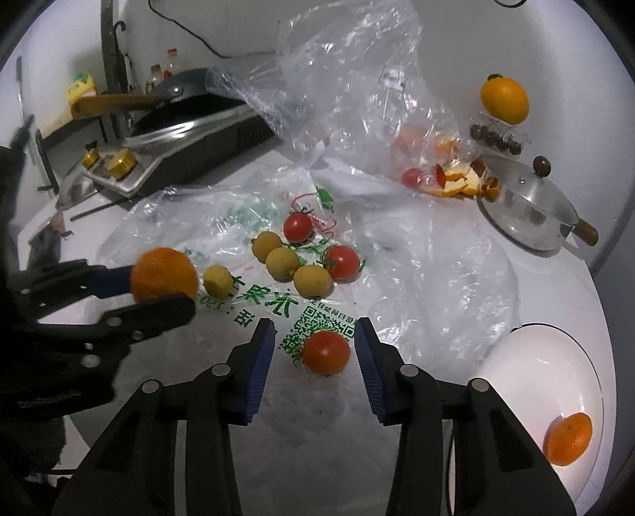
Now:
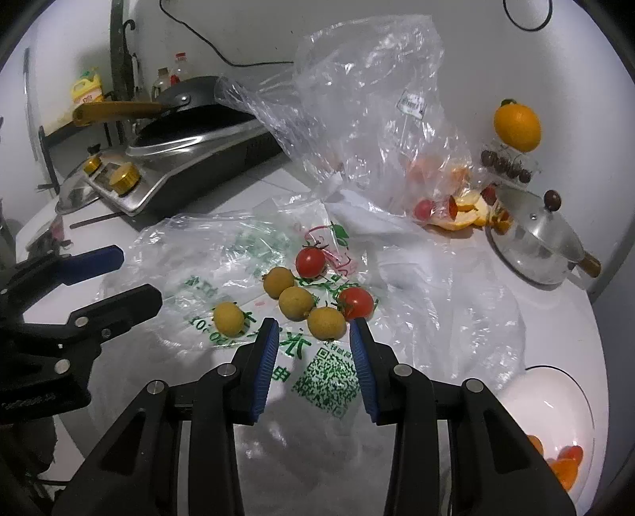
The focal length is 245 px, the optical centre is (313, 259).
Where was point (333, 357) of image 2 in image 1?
[321, 315]
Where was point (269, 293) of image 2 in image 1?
[258, 256]
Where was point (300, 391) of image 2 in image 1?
[286, 349]
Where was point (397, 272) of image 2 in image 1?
[383, 234]
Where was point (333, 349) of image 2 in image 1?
[320, 307]
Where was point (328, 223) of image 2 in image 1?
[313, 190]
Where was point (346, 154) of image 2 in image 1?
[331, 128]
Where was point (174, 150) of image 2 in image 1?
[168, 137]
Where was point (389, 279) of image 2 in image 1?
[375, 238]
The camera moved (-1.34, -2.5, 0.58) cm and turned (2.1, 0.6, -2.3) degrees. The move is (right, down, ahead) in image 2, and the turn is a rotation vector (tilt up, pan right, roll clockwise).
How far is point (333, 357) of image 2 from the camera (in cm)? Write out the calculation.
Match in image 1: (321, 315)
Lens distortion: too large to triangulate
Depth by eye ≈ 17.0 cm
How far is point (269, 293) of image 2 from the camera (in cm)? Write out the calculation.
Match in image 1: (258, 256)
Lens distortion: small
With the camera's turn undone = (258, 256) rotated by (-2.1, -0.6, 2.3) degrees = (255, 263)
Shift in y = 263 − 293 = -30 px
Pixels from centre = 263 − 259 = 4 px
Depth = (focal length × move down − pixels from centre × move ahead) ÷ shift = (245 × (-2.5) − 4 × 0.58) ÷ (-30) = (-612.5 − 2.32) ÷ (-30) = -614.82 ÷ (-30) = 20.5 cm
